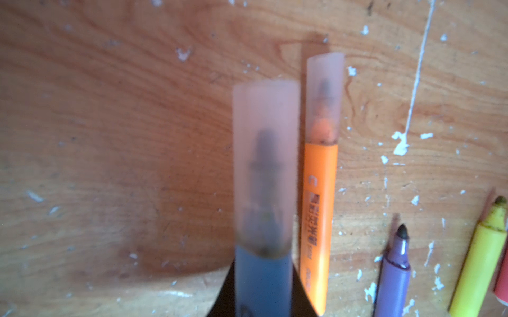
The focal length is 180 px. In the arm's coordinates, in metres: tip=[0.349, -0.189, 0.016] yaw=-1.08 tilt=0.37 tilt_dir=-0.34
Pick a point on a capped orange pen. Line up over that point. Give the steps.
Capped orange pen: pixel (318, 219)
Spot straight below the gripper: (255, 249)
Offset right in the picture ≈ 0.031 m
Offset up in the picture ≈ 0.020 m
Picture right, in the arm's axes = (cos(yaw), sin(yaw)) = (cos(-1.08), sin(-1.08)) = (0.471, -0.882)
Picture up, in the arm's axes = (-sin(yaw), cos(yaw)) = (0.882, 0.471)
Move = offset right × picture right + offset up × picture up = 0.031 × (0.471, -0.882) + 0.020 × (0.882, 0.471) = (0.032, -0.018) m
Target = tip + move = (0.349, -0.189) + (0.032, -0.018) = (0.381, -0.207) m
Distance to move = √(0.032² + (-0.018)²) = 0.037 m
Lined up before moving (within 0.02 m)? 0.037 ≥ 0.02, so no
